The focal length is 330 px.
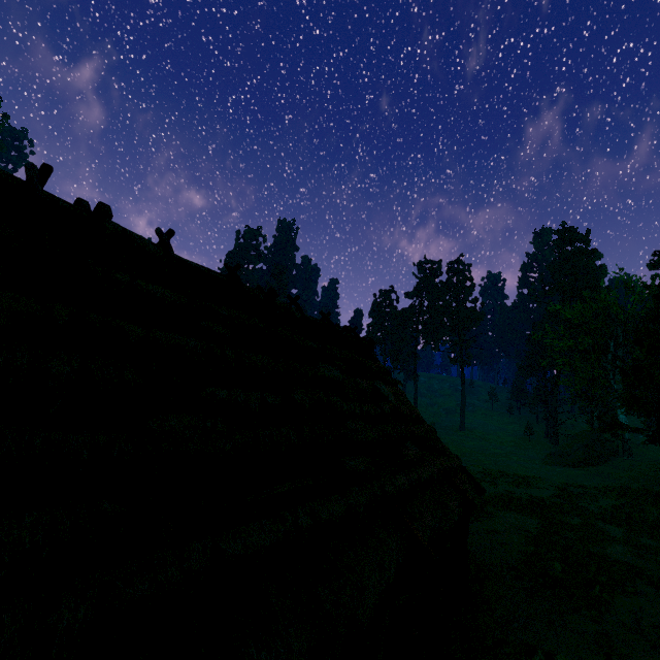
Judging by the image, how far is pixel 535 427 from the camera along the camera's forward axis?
72562 millimetres

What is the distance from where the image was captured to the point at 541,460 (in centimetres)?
4303

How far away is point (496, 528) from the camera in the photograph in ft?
46.5

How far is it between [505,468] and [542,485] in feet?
26.7

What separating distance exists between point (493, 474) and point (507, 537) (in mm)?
19299

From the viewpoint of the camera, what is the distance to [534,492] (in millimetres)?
24734

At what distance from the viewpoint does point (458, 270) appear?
7138 cm

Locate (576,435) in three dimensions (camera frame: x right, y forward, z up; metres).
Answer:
(32.32, 43.19, -13.83)

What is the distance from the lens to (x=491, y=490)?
23.6 m

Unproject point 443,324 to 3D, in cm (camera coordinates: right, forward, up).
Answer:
(2372, 6869, 118)

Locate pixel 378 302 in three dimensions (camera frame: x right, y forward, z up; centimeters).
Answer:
(1136, 7656, 634)

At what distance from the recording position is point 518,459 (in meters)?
42.0

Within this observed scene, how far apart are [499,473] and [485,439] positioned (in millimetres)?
31852

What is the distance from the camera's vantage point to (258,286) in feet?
28.2

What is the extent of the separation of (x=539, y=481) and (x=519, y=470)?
5.32 m

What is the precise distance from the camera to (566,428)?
71.6 meters
